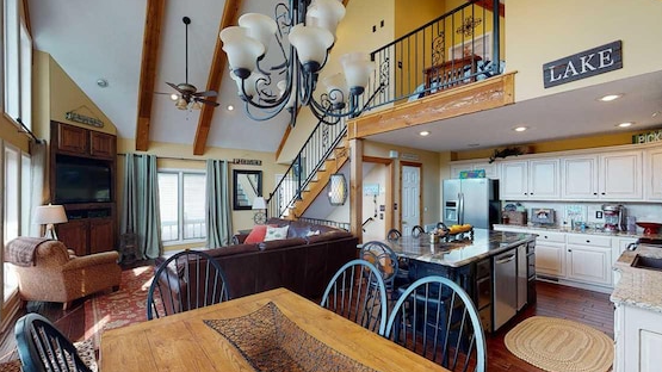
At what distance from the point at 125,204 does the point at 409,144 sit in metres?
5.72

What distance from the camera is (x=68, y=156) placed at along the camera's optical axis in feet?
17.3

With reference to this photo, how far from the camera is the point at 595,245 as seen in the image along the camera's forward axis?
4074mm

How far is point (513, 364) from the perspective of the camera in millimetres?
2414

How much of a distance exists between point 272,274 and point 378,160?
2.64 m

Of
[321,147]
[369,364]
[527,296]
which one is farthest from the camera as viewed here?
[321,147]

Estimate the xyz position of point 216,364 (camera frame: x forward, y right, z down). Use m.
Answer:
(1.18, -0.45, 0.70)

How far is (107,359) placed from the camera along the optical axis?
3.97 feet

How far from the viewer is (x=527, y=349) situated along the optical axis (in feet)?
8.58

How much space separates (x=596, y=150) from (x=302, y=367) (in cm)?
521

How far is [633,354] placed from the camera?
1.51m

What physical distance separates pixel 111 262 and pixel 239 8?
4.45m

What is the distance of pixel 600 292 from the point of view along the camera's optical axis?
4.01 m

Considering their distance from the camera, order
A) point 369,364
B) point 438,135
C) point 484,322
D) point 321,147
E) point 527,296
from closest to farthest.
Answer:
point 369,364 < point 484,322 < point 527,296 < point 438,135 < point 321,147

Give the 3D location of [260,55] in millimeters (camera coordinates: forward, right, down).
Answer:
(2031, -464, -861)

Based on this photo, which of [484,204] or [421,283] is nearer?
[421,283]

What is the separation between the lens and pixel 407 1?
17.7 ft

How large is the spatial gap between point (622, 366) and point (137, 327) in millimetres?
2508

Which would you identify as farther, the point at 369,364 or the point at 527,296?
the point at 527,296

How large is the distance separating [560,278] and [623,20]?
3.56m

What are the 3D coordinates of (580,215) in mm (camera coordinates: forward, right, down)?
(4705, 3939, 465)

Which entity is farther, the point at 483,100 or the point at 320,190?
the point at 320,190

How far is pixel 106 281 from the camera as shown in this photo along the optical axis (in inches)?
158
